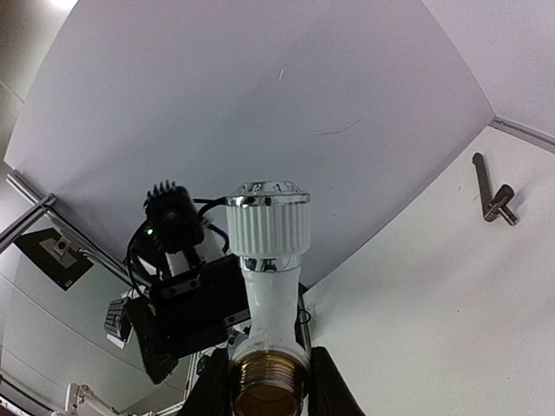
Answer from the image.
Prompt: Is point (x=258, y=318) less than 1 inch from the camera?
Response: nope

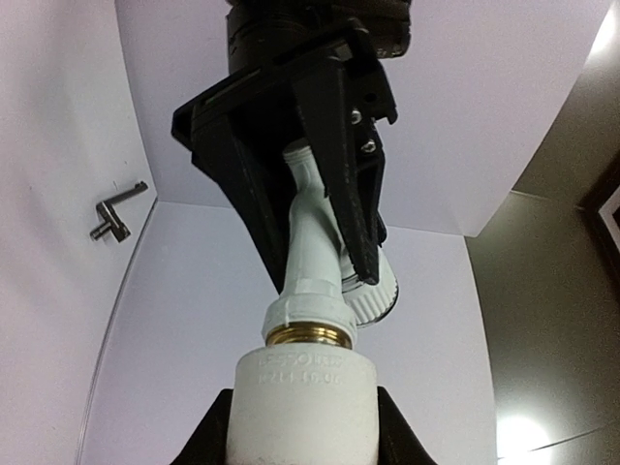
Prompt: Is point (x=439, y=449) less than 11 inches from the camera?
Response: nope

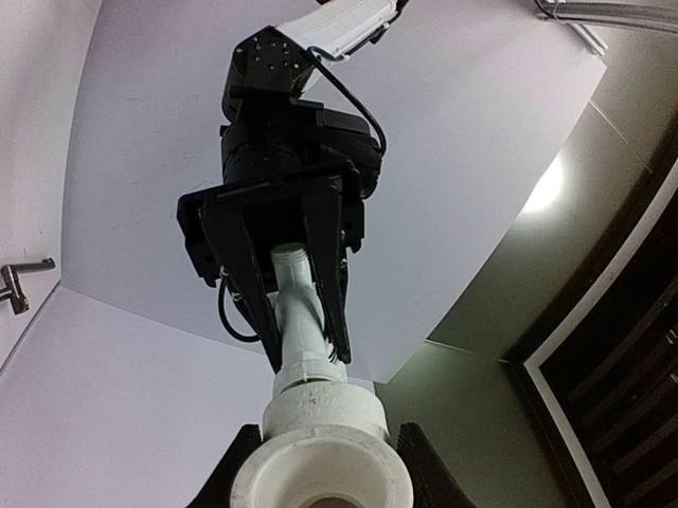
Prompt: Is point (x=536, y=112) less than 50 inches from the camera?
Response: yep

